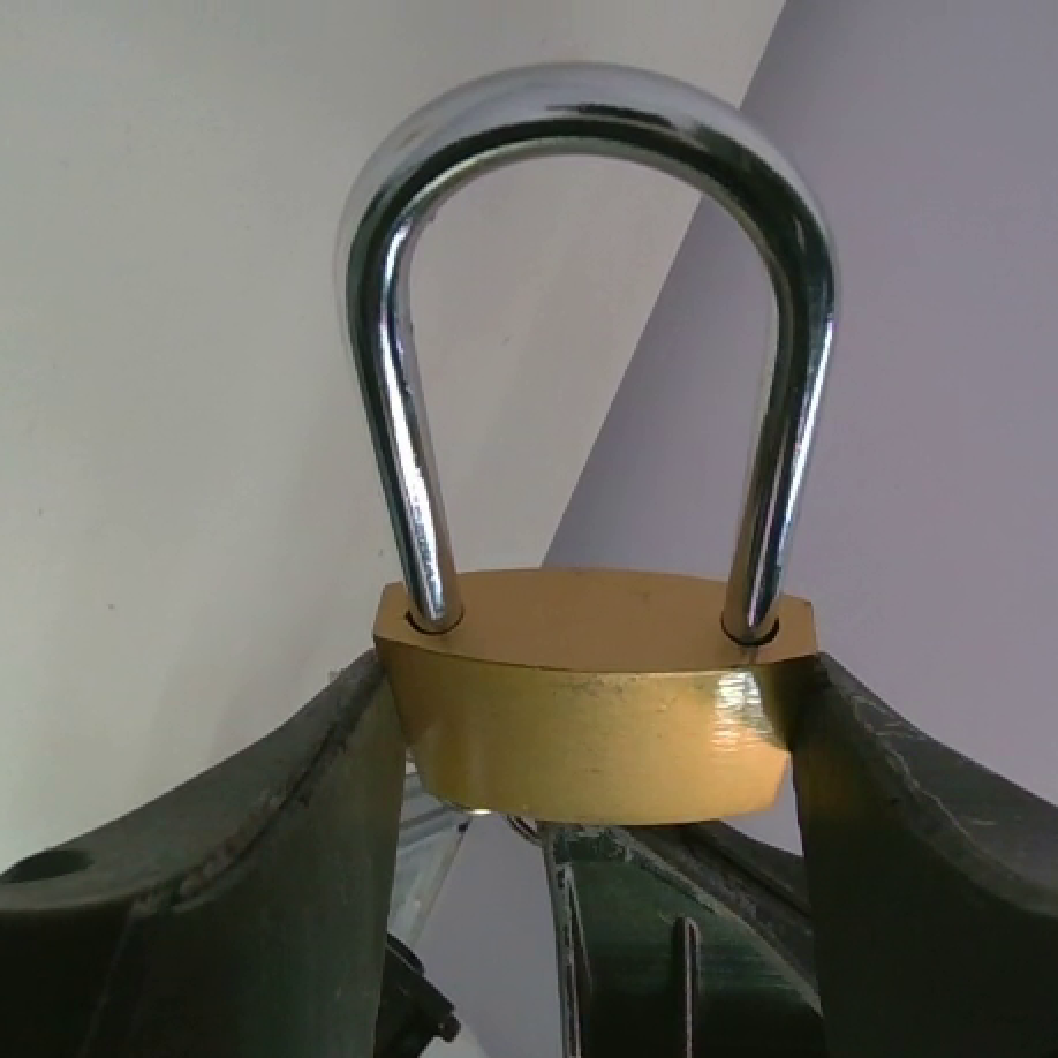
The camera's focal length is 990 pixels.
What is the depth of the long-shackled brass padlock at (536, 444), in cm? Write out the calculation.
True size ≈ 4.9 cm
Endpoints: (374, 444), (810, 444)
Size in pixels = 810 - 374 = 436 px
Depth = focal length * true size / size in pixels = 990 * 4.9 / 436 = 11.1 cm
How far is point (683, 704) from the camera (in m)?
0.125
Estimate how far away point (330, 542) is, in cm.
50.8
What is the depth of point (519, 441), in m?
0.634
